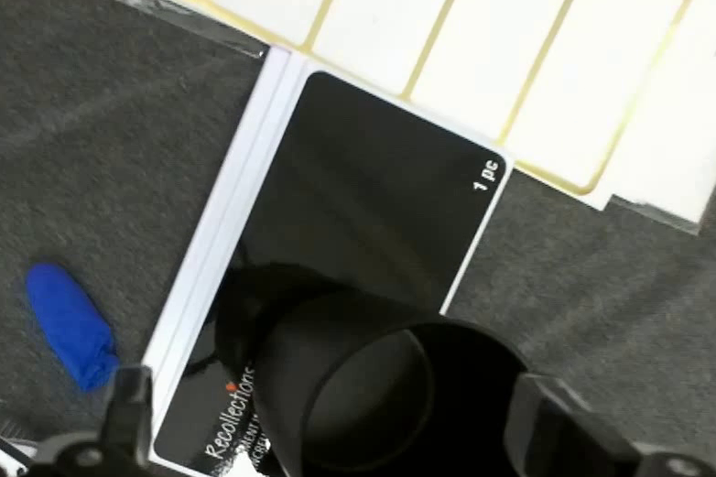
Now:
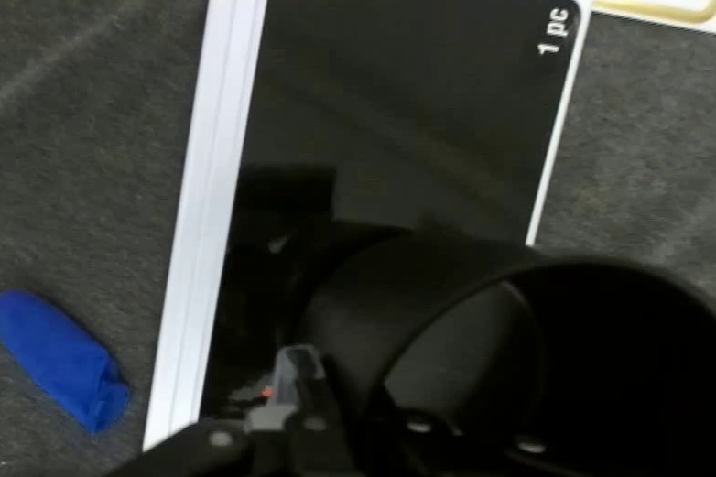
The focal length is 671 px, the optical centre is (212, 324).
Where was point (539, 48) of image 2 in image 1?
[474, 184]
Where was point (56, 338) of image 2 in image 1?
[74, 308]
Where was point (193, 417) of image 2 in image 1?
[167, 394]
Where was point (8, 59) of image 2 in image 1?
[90, 85]
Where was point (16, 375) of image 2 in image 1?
[30, 331]
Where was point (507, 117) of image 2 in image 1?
[443, 227]
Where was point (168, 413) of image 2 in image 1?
hidden
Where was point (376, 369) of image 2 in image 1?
moved
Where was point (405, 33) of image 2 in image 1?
[387, 149]
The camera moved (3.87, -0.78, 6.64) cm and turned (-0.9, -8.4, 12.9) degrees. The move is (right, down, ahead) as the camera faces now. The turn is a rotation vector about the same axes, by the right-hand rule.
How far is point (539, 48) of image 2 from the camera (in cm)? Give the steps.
Same point in image 1: (474, 184)
Lens distortion: small
Corrected for the turn = (474, 184) rotated by (0.9, 8.4, -12.9) degrees = (552, 92)
Disparity in y = 92 - 48 = 44 px
Pixels from centre = 92 - 324 = -232 px
Depth = (focal length * move down - pixels from centre * move ahead) / disparity = (671 * (-0.78) - (-232) * 6.64) / 44 = (-523.38 - (-1540.48)) / 44 = 1017.1 / 44 = 23.1 cm
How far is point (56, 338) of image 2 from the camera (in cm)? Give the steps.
Same point in image 1: (74, 308)
Lens distortion: small
Corrected for the turn = (74, 308) rotated by (0.9, 8.4, -12.9) degrees = (172, 318)
Disparity in x = 172 - 56 = 116 px
Pixels from centre = 172 - 212 = -40 px
Depth = (focal length * move right - pixels from centre * move ahead) / disparity = (671 * 3.87 - (-40) * 6.64) / 116 = (2596.77 - (-265.6)) / 116 = 2862.37 / 116 = 24.7 cm
